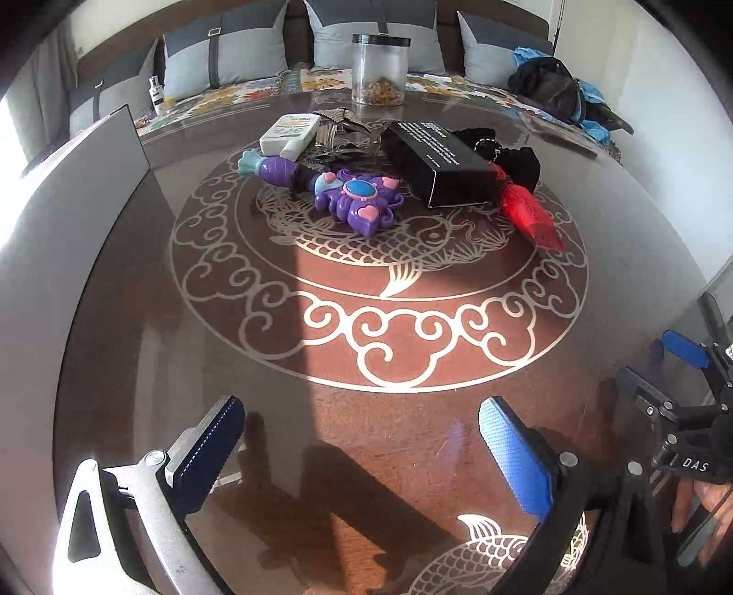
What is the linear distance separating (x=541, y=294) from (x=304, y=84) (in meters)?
0.892

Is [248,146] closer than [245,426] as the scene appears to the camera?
No

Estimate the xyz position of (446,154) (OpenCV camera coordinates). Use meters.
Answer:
(0.065, -0.122, 0.179)

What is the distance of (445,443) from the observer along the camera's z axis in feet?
0.372

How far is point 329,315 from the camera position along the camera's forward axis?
146 millimetres

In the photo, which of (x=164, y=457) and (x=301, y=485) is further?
(x=301, y=485)

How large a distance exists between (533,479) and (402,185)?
0.215 m

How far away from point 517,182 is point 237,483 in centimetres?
29.2

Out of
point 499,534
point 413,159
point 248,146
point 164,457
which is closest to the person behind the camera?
point 164,457

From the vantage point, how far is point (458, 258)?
16.9 cm

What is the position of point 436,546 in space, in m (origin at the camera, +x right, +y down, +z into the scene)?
(0.033, 0.099, 0.088)

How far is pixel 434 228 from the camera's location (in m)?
0.183

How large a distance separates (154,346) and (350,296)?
11.9cm

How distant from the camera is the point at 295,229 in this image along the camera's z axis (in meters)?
0.178

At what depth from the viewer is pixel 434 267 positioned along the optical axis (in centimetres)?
16.4

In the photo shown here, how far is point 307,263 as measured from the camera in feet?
0.535

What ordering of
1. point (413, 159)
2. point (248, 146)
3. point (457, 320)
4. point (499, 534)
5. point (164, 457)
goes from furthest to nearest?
point (248, 146) > point (413, 159) > point (457, 320) > point (499, 534) > point (164, 457)

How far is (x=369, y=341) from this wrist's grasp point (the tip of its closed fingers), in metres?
0.025

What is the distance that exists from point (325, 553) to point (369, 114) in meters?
0.428

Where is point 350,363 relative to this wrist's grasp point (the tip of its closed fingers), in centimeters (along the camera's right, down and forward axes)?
(-0.4, -1.3, 0.2)

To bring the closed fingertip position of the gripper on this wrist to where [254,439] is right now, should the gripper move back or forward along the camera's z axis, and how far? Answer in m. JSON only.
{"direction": "back", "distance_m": 0.019}

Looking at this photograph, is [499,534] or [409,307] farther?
[409,307]

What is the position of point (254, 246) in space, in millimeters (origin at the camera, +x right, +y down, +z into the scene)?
(-67, -45, 170)

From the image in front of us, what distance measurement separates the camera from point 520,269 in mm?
168

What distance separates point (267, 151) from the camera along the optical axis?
0.756ft

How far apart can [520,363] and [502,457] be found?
6.4 cm

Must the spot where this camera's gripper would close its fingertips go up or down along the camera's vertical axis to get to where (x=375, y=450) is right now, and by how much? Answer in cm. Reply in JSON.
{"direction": "down", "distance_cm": 2.3}
